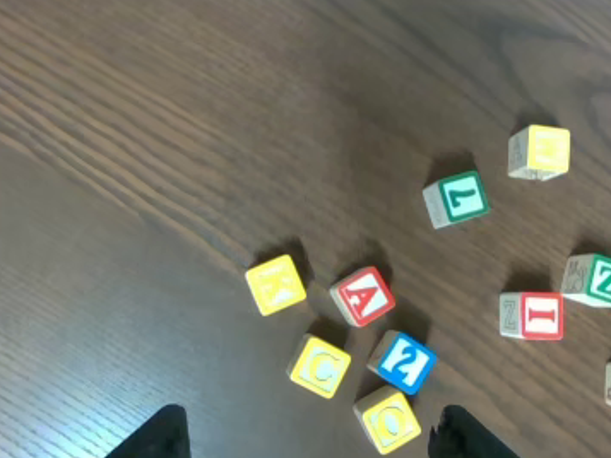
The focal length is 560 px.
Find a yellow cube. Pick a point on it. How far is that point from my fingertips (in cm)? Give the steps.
Where the fingertips would meet: at (300, 438), depth ≈ 9.5 cm
Yellow cube: at (274, 282), depth ≈ 34.8 cm
Ahead = object depth - fingertip depth = 34.8 - 9.5 = 25.3 cm
Right of the fingertips ≈ -1.9 cm
Down from the fingertips ≈ -0.8 cm
Distance = √(ahead² + right² + down²) = √(25.3² + (-1.9)² + (-0.8)²) = 25.4 cm
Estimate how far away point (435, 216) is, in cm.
38.9
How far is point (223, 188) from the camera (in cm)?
38.0
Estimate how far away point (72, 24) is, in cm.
37.9
